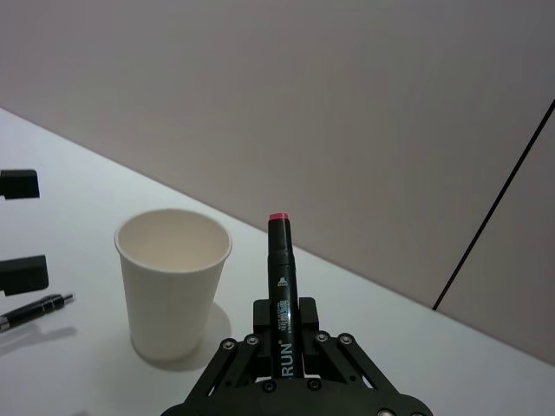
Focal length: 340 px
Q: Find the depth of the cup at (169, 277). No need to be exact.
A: around 24 centimetres
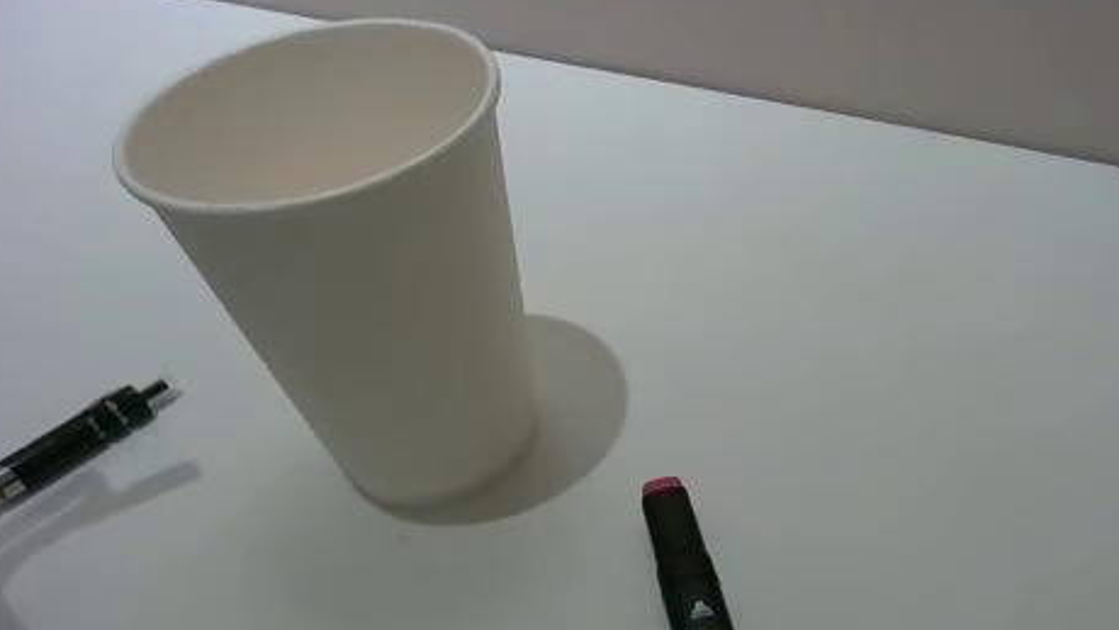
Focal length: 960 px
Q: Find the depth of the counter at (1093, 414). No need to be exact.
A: around 30 centimetres
